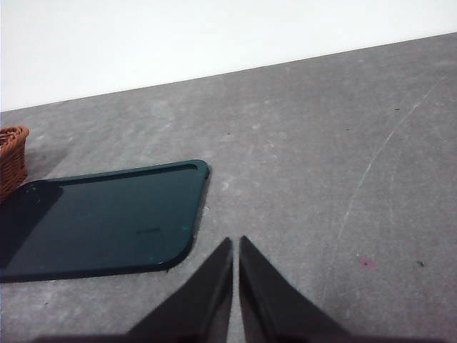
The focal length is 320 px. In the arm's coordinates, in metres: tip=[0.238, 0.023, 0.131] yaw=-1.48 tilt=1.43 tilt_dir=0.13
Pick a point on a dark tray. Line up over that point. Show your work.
Dark tray: at (108, 222)
Going straight down, the gripper lands: below the picture
Error right in the picture ≈ -0.162 m
Error up in the picture ≈ 0.174 m
Picture right, in the arm's axes = (cos(yaw), sin(yaw)) = (cos(-1.48), sin(-1.48)) = (0.091, -0.996)
Picture up, in the arm's axes = (-sin(yaw), cos(yaw)) = (0.996, 0.091)
Move = error right · picture right + error up · picture up = -0.162 · (0.091, -0.996) + 0.174 · (0.996, 0.091) = (0.159, 0.177) m
Goal = tip + move = (0.238, 0.023) + (0.159, 0.177) = (0.397, 0.200) m
Length of the move = √(0.159² + 0.177²) = 0.238 m
Lined up before moving (within 0.02 m)? 0.238 ≥ 0.02, so no
